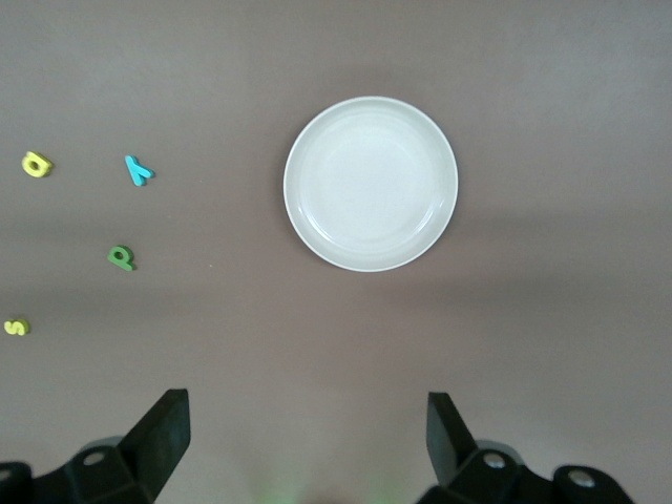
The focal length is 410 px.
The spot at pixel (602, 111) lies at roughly 0.461 m from the camera.
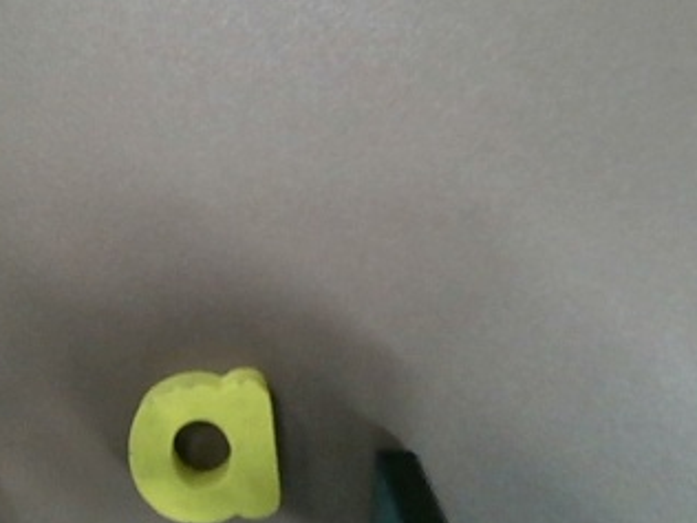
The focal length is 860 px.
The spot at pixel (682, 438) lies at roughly 0.161 m from the camera.
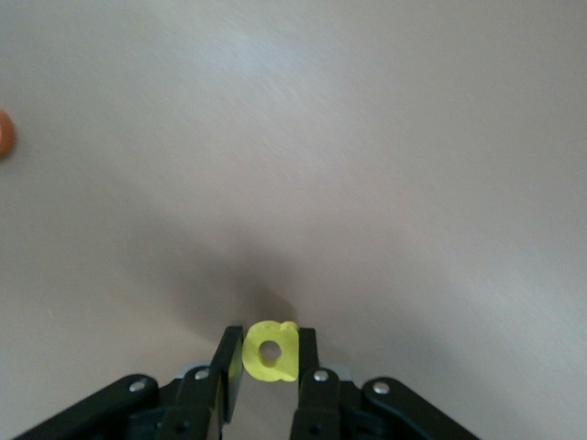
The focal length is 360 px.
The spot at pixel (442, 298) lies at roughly 0.167 m from the camera.
